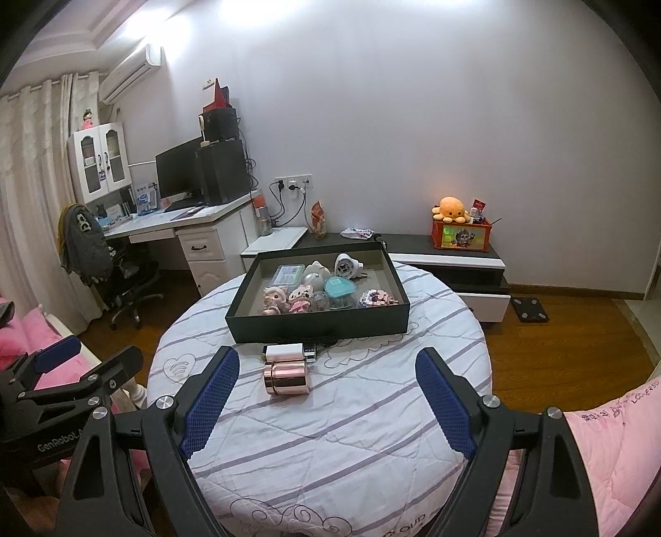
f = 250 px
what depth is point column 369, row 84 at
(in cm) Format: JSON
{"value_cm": 110.2}
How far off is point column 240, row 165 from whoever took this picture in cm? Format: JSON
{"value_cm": 140.5}
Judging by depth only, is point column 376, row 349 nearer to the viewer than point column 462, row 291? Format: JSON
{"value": true}
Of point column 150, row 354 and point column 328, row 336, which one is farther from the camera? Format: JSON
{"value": "point column 150, row 354"}
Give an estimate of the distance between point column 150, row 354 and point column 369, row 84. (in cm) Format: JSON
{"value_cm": 213.7}
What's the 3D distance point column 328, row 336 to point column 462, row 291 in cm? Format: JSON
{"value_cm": 107.1}
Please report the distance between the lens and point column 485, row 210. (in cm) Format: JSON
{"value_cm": 131.0}
